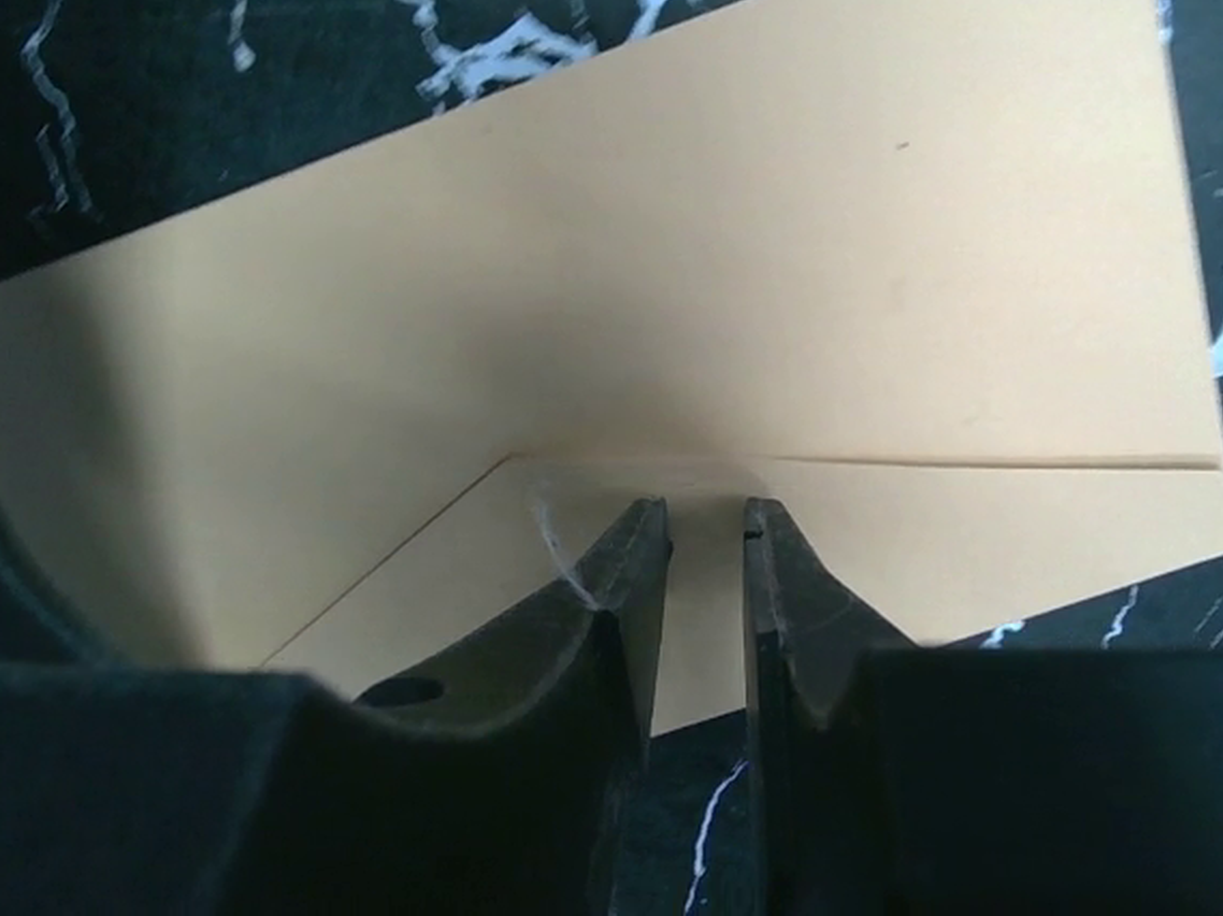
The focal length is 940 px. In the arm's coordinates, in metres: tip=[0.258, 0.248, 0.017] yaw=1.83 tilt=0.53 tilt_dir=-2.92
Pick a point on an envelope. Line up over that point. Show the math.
Envelope: at (781, 261)
Going straight down, the gripper lands at: (698, 515)
Gap right in the image ~ 0.013 m
Gap up in the image ~ 0.041 m
Image right, in the arm's axes = (cos(yaw), sin(yaw)) = (cos(1.83), sin(1.83)) = (-0.256, 0.967)
Image up, in the arm's axes = (-sin(yaw), cos(yaw)) = (-0.967, -0.256)
Move = gap right * image right + gap up * image up = 0.013 * (-0.256, 0.967) + 0.041 * (-0.967, -0.256) = (-0.043, 0.002) m
Target = tip + move = (0.258, 0.248) + (-0.043, 0.002) = (0.215, 0.250) m
Distance to move = sqrt((-0.043)**2 + 0.002**2) = 0.043 m
Lined up to begin with (within 0.02 m)? 0.043 >= 0.02, so no
